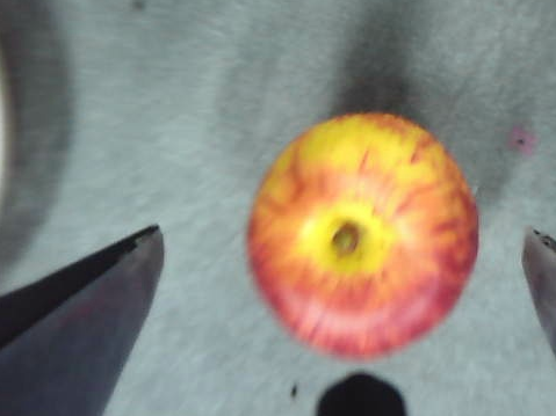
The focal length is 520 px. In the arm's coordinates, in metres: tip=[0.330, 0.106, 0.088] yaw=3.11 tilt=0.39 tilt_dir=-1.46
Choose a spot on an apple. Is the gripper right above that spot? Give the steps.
Apple: pixel (363, 234)
Where the gripper would land: (357, 232)
Offset right in the image: about 0.002 m
Offset up in the image: about -0.001 m
Image right, in the arm's axes = (cos(yaw), sin(yaw)) = (cos(3.11), sin(3.11)) = (-1.000, 0.032)
Image up, in the arm's axes = (-sin(yaw), cos(yaw)) = (-0.032, -1.000)
Move = offset right * image right + offset up * image up = 0.002 * (-1.000, 0.032) + (-0.001) * (-0.032, -1.000) = (-0.002, 0.001) m
Target = tip + move = (0.330, 0.106) + (-0.002, 0.001) = (0.328, 0.107) m
Distance to move = sqrt((-0.002)^2 + 0.001^2) = 0.002 m
Lined up (within 0.02 m)? 0.002 < 0.02, so yes
